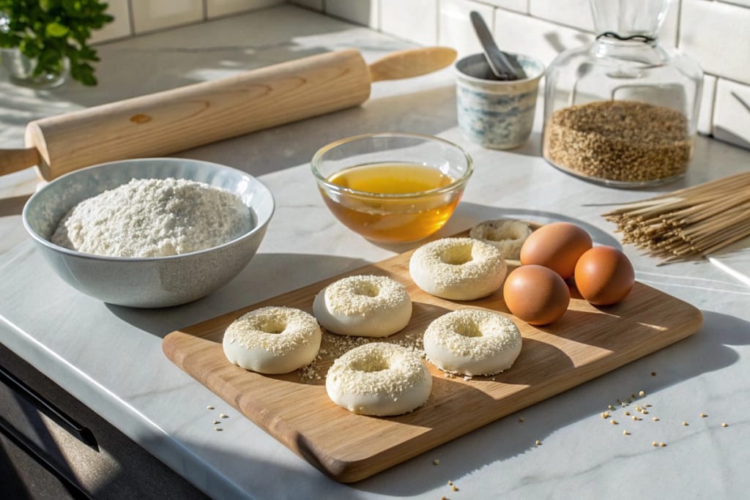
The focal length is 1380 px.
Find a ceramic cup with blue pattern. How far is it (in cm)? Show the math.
Pixel: (496, 102)
Endpoints: (483, 54), (507, 148)
Size in the image = √((507 − 483)² + (148 − 54)²) = 97 px
True size ≈ 9.8 cm
Distance from the camera = focal length × true size / size in the image = 1380 × 9.8 / 97 = 139.4 cm
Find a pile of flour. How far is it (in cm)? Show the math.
Pixel: (154, 219)
Endpoints: (55, 230), (248, 211)
Size in the image = √((248 − 55)² + (230 − 211)²) = 194 px
True size ≈ 15.5 cm
Distance from the camera = focal length × true size / size in the image = 1380 × 15.5 / 194 = 110.3 cm
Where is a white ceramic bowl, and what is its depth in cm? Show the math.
Pixel: (147, 271)
Endpoints: (32, 235), (264, 232)
Size in the image = √((264 − 32)² + (235 − 232)²) = 232 px
True size ≈ 18.2 cm
Distance from the camera = focal length × true size / size in the image = 1380 × 18.2 / 232 = 108.3 cm
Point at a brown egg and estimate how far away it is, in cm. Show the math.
Pixel: (556, 247)
Endpoints: (521, 253), (590, 241)
Size in the image = √((590 − 521)² + (253 − 241)²) = 70 px
True size ≈ 5.7 cm
Distance from the camera = focal length × true size / size in the image = 1380 × 5.7 / 70 = 112.4 cm
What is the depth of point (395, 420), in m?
0.966
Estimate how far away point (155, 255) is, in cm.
106.7
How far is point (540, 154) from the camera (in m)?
1.397
